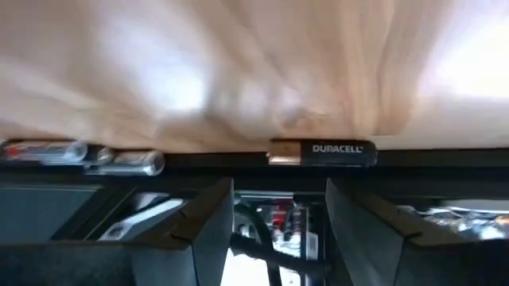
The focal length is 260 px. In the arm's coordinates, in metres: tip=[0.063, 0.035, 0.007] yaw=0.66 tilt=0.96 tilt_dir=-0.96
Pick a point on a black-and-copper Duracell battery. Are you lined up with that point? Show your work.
Black-and-copper Duracell battery: at (332, 153)
Going straight down, the gripper lands at: (285, 157)
Error right in the picture ≈ 0.019 m
Error up in the picture ≈ 0.004 m
Picture right, in the arm's axes = (cos(yaw), sin(yaw)) = (cos(0.66), sin(0.66)) = (0.790, 0.613)
Picture up, in the arm's axes = (-sin(yaw), cos(yaw)) = (-0.613, 0.790)
Move = error right · picture right + error up · picture up = 0.019 · (0.790, 0.613) + 0.004 · (-0.613, 0.790) = (0.013, 0.015) m
New position = tip + move = (0.063, 0.035) + (0.013, 0.015) = (0.076, 0.050) m
Length of the move = √(0.013² + 0.015²) = 0.01985 m
Lined up (within 0.02 m)? 0.01985 < 0.02, so yes
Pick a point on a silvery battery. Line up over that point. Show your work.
Silvery battery: at (131, 163)
Going straight down, the gripper lands at: (285, 157)
Error right in the picture ≈ -0.084 m
Error up in the picture ≈ -0.037 m
Picture right, in the arm's axes = (cos(yaw), sin(yaw)) = (cos(0.66), sin(0.66)) = (0.790, 0.613)
Picture up, in the arm's axes = (-sin(yaw), cos(yaw)) = (-0.613, 0.790)
Move = error right · picture right + error up · picture up = -0.084 · (0.790, 0.613) + (-0.037) · (-0.613, 0.790) = (-0.044, -0.081) m
New position = tip + move = (0.063, 0.035) + (-0.044, -0.081) = (0.019, -0.046) m
Length of the move = √((-0.044)² + (-0.081)²) = 0.092 m
Lined up to begin with (within 0.02 m)? 0.092 ≥ 0.02, so no
